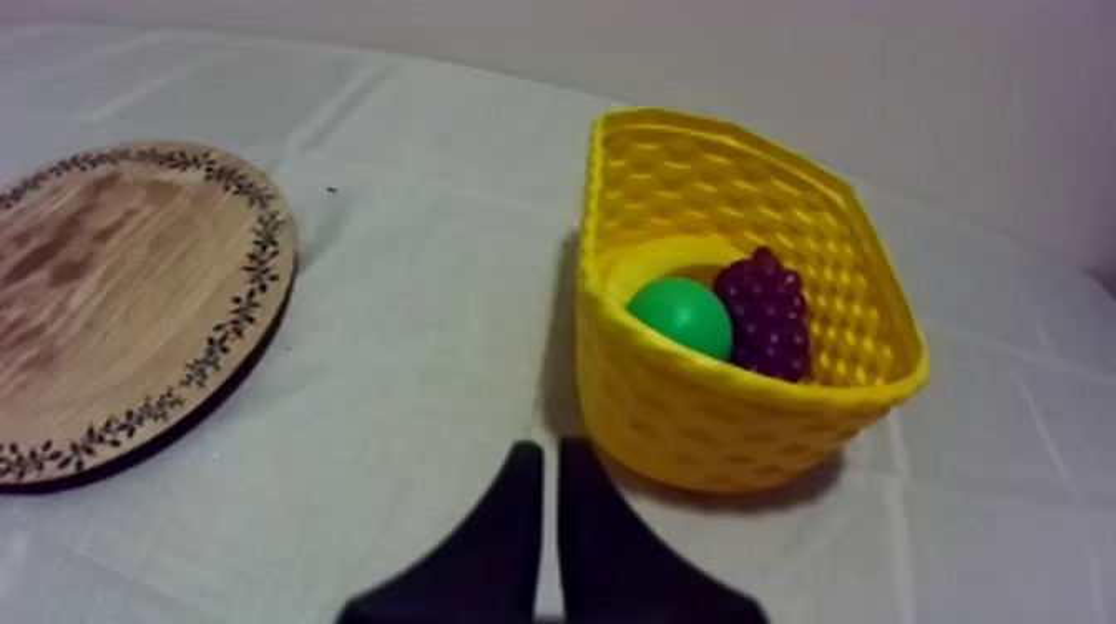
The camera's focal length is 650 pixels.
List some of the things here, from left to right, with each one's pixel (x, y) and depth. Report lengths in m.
- round wooden board: [135, 279], 0.330 m
- yellow plastic basket: [666, 412], 0.268 m
- green ball: [683, 311], 0.338 m
- purple grape bunch: [766, 306], 0.366 m

